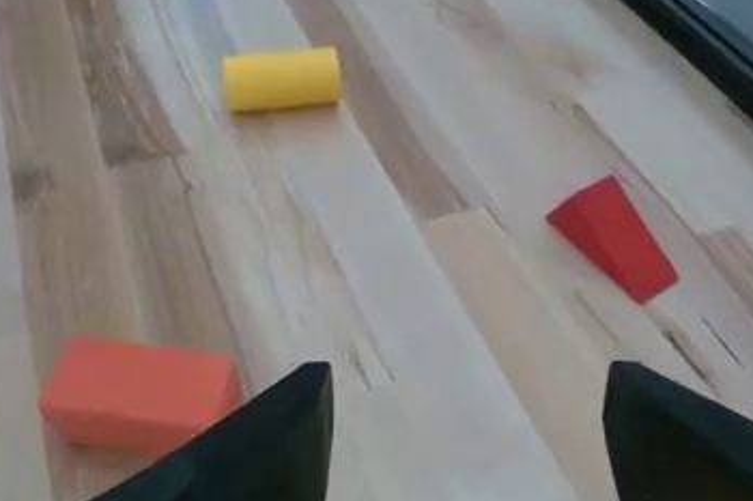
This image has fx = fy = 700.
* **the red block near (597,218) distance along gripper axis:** 22 cm
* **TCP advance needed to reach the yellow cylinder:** 29 cm
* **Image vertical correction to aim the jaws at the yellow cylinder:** up
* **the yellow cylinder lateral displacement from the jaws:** left 7 cm
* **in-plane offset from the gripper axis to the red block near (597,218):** right 8 cm, then down 3 cm
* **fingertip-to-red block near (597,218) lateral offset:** right 8 cm
